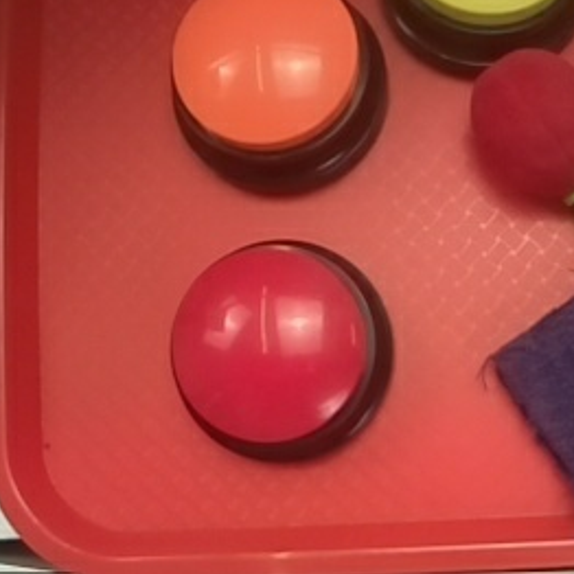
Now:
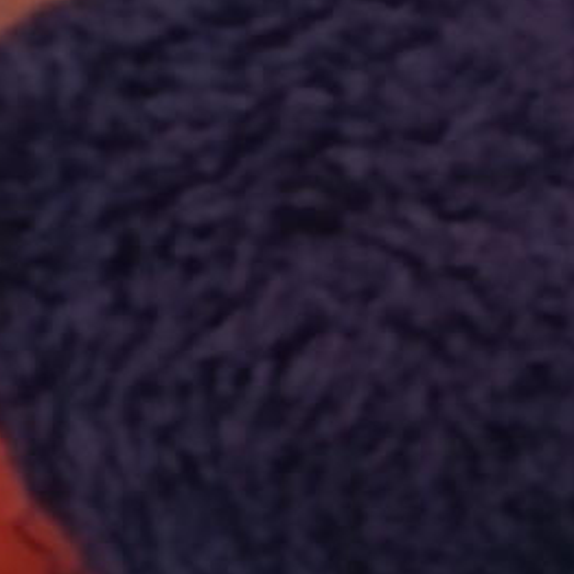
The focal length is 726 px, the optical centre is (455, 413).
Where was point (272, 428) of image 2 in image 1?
[566, 399]
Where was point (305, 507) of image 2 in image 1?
[571, 413]
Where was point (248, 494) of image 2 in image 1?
[562, 410]
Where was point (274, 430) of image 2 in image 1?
[567, 399]
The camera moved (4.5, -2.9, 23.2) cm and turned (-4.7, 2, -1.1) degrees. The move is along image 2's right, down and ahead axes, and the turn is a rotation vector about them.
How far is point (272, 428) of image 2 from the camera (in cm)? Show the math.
Match in image 1: (566, 399)
Lens distortion: small
Without the rotation = (566, 399) rotated by (4.7, -2, 1.1) degrees = (541, 341)
Shift in x = 541 − 272 = 269 px
Pixels from centre = 541 − 455 = 86 px
Depth = (focal length × move right − pixels from centre × move ahead) / shift = (726 × 4.5 − 86 × 23.2) / 269 = (3267 − 1995.2) / 269 = 1271.8 / 269 = 4.7 cm
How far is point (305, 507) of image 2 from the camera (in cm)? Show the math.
Match in image 1: (571, 413)
Lens distortion: small
Without the rotation = (571, 413) rotated by (4.7, -2, 1.1) degrees = (546, 355)
Shift in x = 546 − 305 = 241 px
Pixels from centre = 546 − 455 = 91 px
Depth = (focal length × move right − pixels from centre × move ahead) / shift = (726 × 4.5 − 91 × 23.2) / 241 = (3267 − 2111.2) / 241 = 1155.8 / 241 = 4.8 cm
